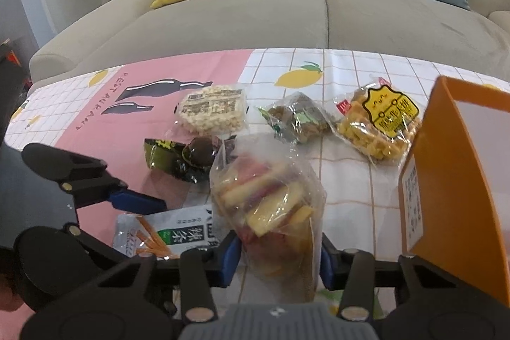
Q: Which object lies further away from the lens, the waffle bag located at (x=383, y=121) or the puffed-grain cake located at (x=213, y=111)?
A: The puffed-grain cake.
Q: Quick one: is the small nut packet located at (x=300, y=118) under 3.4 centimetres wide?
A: Nope.
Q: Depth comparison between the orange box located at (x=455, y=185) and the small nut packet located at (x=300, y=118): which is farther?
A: The small nut packet.
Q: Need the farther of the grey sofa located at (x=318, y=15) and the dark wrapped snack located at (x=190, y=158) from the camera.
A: The grey sofa.
